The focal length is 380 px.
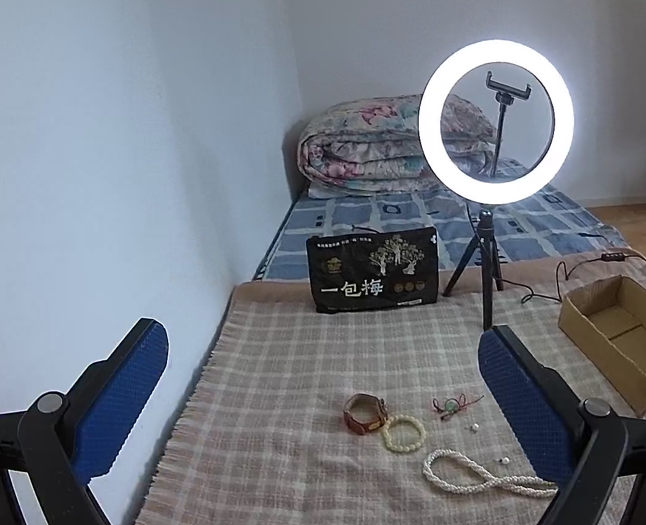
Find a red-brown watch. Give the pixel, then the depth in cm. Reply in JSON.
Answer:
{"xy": [365, 413], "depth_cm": 48.2}

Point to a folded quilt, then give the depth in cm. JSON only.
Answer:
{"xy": [367, 144], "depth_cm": 124.7}

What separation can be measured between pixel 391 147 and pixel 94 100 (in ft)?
3.483

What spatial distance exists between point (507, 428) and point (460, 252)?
0.543 metres

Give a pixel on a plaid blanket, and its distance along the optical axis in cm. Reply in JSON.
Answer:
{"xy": [293, 370], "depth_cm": 57.0}

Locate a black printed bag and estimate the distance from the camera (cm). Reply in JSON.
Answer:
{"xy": [375, 272], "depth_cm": 66.9}

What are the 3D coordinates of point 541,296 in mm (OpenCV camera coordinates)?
(421, 77, 639)

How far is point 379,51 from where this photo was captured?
1517 mm

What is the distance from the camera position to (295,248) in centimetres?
101.5

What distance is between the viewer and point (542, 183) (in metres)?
0.521

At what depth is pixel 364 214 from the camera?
3.863 feet

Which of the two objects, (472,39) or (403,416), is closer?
(403,416)

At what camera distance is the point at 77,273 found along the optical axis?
0.342 metres

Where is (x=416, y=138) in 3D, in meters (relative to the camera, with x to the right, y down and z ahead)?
(0.327, -0.423, 1.223)

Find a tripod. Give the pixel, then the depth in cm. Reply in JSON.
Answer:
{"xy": [487, 260], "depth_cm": 59.3}

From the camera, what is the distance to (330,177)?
1292mm

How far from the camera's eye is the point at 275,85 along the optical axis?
1186mm

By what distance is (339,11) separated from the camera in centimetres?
143.9

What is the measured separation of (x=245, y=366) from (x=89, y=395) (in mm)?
536

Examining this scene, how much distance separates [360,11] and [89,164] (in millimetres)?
1553

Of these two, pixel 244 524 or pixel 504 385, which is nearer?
pixel 504 385

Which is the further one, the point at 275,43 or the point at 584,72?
the point at 584,72

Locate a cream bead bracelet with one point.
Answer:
(403,433)
